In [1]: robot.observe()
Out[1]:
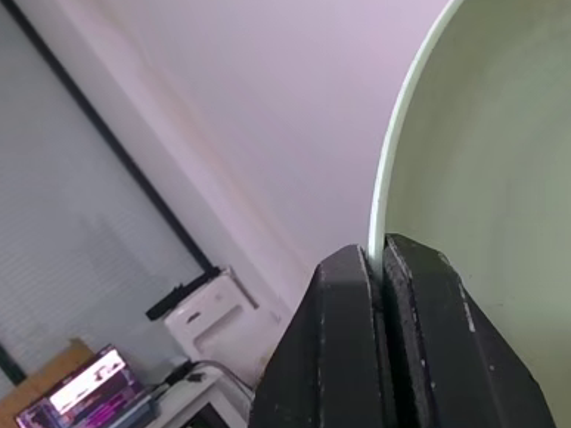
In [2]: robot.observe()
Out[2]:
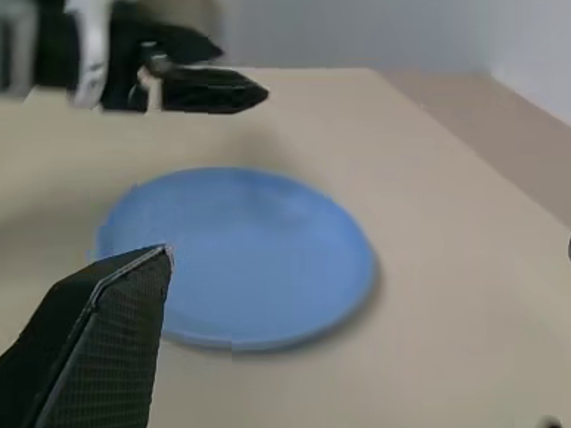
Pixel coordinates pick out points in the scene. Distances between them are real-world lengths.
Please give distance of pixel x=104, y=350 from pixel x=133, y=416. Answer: 1.6cm
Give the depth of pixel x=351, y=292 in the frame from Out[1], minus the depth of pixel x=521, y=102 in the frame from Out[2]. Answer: -70.8cm
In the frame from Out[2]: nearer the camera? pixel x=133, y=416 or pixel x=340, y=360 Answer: Pixel x=133, y=416
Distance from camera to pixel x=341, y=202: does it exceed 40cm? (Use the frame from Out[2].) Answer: Yes
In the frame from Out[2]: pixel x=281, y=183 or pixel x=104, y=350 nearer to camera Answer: Pixel x=104, y=350
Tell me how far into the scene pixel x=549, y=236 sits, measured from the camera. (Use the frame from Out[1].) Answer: 12.3cm
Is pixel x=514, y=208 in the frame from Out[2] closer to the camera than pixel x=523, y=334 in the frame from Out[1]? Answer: No
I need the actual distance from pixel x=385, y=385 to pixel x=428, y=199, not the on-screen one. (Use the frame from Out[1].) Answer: 5.6cm
